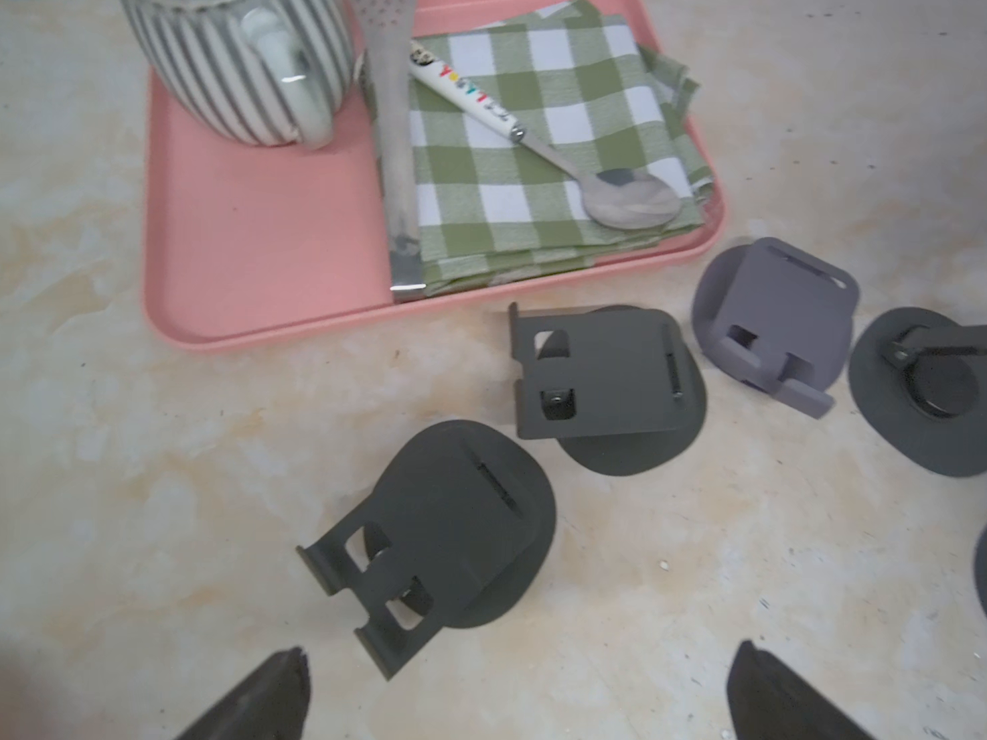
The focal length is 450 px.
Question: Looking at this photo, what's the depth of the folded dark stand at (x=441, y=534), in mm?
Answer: 185 millimetres.

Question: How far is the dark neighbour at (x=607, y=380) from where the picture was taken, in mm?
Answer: 204 millimetres.

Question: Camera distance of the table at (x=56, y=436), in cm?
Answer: 20.7 centimetres.

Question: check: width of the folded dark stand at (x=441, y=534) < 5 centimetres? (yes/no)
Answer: No.

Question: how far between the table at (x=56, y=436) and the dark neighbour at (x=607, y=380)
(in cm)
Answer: 25.5 centimetres.

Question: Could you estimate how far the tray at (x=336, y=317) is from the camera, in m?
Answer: 0.231 metres.

